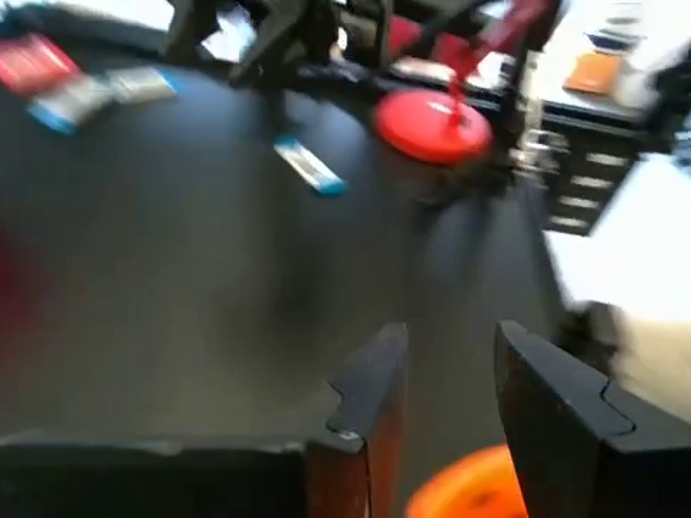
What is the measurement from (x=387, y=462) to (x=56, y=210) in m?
0.46

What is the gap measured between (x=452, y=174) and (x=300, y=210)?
189mm

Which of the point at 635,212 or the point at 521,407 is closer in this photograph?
the point at 521,407

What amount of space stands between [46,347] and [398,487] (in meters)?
0.26

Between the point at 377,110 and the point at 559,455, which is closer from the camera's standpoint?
the point at 559,455

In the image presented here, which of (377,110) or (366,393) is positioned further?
(377,110)

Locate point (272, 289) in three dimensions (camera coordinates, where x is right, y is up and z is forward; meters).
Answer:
(-0.061, -0.027, 0.408)

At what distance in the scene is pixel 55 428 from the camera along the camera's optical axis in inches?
12.15

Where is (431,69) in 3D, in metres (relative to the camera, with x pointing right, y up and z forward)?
(0.139, 0.306, 0.744)

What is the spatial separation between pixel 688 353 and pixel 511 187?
1.141 ft

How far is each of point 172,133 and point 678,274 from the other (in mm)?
2018

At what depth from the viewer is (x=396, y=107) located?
619 millimetres

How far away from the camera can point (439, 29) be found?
62.1 cm

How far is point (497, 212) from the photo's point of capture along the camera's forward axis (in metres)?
0.53

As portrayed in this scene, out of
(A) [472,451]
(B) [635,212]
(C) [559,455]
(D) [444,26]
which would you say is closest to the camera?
(C) [559,455]

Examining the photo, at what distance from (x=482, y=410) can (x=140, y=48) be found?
662 millimetres

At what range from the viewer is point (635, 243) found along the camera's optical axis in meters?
1.90

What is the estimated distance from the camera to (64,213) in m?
0.44

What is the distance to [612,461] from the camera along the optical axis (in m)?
0.05

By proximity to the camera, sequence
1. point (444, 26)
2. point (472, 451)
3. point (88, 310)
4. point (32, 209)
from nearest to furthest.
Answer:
point (472, 451)
point (88, 310)
point (32, 209)
point (444, 26)

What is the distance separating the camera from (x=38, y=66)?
605mm

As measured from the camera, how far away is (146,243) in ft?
1.40

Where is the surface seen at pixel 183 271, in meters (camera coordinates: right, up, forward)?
(-0.136, -0.010, 0.411)
